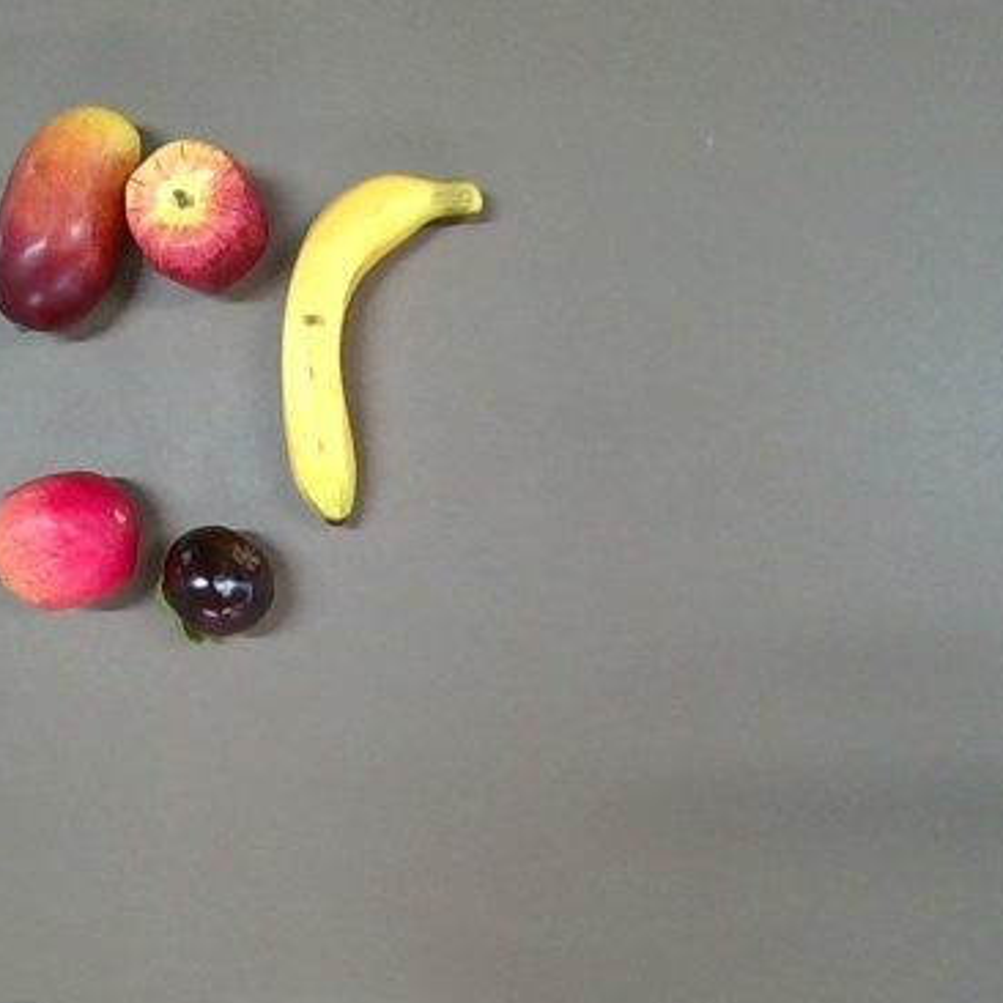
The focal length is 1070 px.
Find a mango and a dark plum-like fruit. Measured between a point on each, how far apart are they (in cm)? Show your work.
Mango: at (58, 220), depth ≈ 54.2 cm
Dark plum-like fruit: at (217, 582), depth ≈ 56.2 cm
Offset in the image plane ≈ 20.1 cm
Depth offset = 56.2 − 54.2 = 2.0 cm
Total distance = √(offset in the image plane² + depth offset²) = √(20.1² + 2.0²) = 20.2 cm
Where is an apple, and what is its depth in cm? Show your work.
Pixel: (198, 215)
Edge pixels: (145, 256), (248, 174)
Size in the image = √((248 − 145)² + (256 − 174)²) = 132 px
Real size ≈ 6.6 cm
Distance from the camera = focal length × real size / size in the image = 1070 × 6.6 / 132 = 53.5 cm
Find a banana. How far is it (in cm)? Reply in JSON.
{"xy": [374, 215], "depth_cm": 54.7}
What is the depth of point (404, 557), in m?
0.60
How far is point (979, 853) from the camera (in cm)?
59.3
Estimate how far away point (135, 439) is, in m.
0.61
